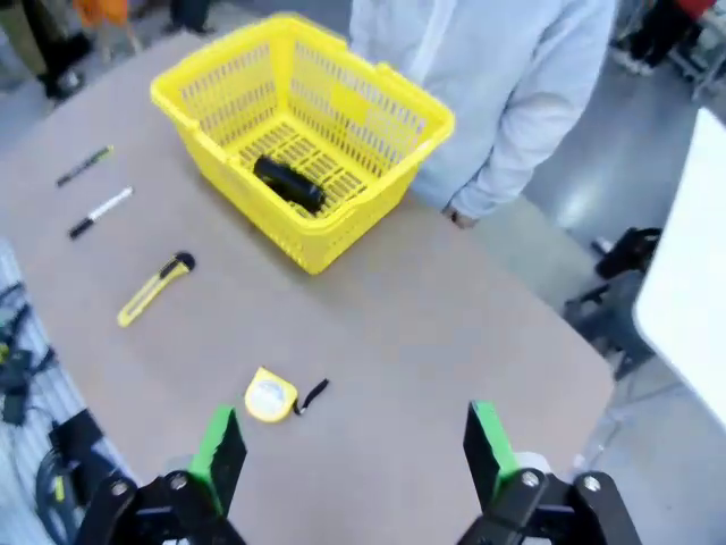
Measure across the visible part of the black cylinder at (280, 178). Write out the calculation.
Real span ≈ 12.3 cm
Edge pixels: (255, 161), (322, 206)
Apparent span = √((322 - 255)² + (206 - 161)²) = 81 px
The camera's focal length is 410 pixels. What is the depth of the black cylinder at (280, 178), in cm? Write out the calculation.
Distance from the camera = focal length · real span / apparent span = 410 · 12.3 / 81 = 62.3 cm
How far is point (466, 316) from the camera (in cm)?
58.2
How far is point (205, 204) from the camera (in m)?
0.614
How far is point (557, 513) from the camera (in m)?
0.084
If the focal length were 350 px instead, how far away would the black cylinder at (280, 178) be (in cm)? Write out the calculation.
Distance from the camera = focal length · real span / apparent span = 350 · 12.3 / 81 = 53.1 cm
